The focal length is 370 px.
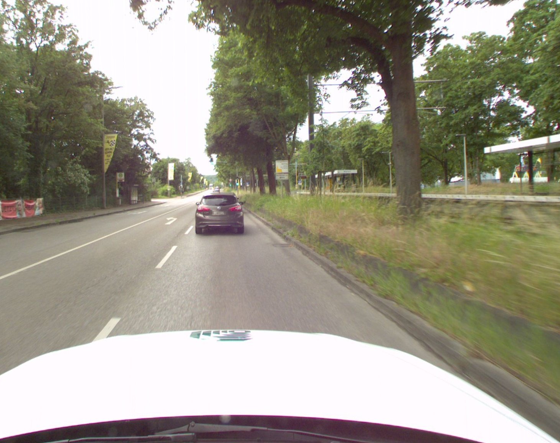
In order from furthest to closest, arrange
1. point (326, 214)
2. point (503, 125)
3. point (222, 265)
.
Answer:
point (503, 125) → point (326, 214) → point (222, 265)

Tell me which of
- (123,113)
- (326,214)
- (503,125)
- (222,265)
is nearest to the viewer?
(222,265)

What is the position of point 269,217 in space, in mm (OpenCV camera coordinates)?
(-634, -189, 17654)

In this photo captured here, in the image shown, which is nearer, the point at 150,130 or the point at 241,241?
the point at 241,241

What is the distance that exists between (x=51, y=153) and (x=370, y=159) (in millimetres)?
36848

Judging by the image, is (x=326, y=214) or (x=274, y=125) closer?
(x=326, y=214)

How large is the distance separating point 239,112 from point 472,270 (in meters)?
19.4

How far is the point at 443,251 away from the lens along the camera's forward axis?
5159mm

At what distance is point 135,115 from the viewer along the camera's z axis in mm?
41091

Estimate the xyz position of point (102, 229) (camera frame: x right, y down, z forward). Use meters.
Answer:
(-7.47, 0.36, 14.66)

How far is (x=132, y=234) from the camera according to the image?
41.7 ft

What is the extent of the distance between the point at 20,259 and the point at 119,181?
101 ft

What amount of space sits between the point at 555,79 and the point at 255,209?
60.0ft

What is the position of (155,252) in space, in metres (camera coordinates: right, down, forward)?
(-3.15, 0.77, 9.00)

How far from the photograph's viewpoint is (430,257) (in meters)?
5.14

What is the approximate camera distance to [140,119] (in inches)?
1694

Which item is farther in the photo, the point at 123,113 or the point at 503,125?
the point at 123,113

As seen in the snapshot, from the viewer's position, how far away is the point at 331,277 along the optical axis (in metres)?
6.80

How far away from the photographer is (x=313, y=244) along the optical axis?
358 inches

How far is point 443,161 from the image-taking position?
127 ft

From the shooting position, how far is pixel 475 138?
29057 mm

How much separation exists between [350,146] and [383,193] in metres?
41.1

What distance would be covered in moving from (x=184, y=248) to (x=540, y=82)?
2596cm
